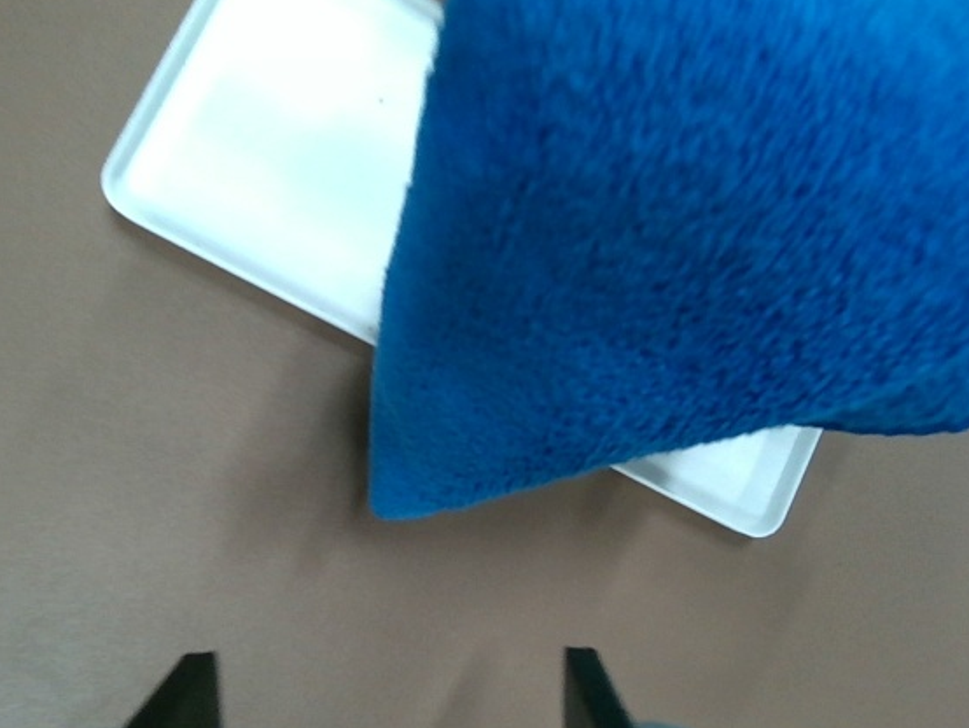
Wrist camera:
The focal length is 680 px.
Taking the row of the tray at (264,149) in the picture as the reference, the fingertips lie below it.
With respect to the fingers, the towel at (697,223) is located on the right.
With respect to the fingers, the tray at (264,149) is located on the left.
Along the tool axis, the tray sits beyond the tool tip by 0.05m.
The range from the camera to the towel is 0.08m.
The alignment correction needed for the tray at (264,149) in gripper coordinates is 0.04m to the left and 0.14m up.
